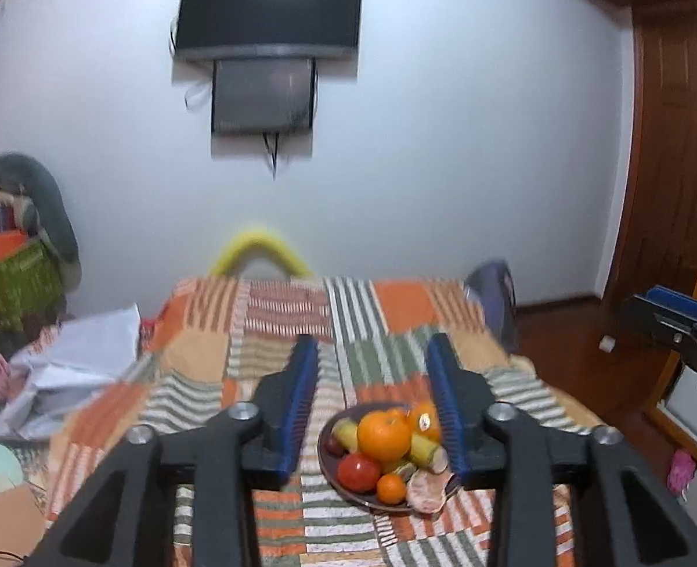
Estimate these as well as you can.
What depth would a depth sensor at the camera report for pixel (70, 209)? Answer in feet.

4.0

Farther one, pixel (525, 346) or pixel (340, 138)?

pixel (525, 346)

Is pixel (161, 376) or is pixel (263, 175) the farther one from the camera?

pixel (263, 175)

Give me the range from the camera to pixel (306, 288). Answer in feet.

2.7

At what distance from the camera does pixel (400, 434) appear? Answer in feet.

1.2

